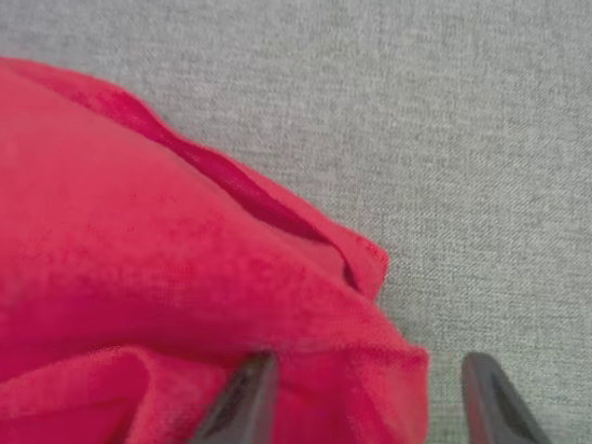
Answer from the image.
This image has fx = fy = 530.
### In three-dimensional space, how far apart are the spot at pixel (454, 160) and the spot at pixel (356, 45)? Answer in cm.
4.4 cm

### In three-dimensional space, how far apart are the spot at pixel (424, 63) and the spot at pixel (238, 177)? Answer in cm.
6.9 cm

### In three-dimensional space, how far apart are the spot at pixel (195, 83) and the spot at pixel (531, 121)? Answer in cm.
9.5 cm

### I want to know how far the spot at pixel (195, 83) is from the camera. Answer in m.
0.156 m

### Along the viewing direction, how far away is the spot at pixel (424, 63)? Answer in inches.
6.4 in

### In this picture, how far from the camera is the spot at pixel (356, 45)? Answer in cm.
16.3 cm

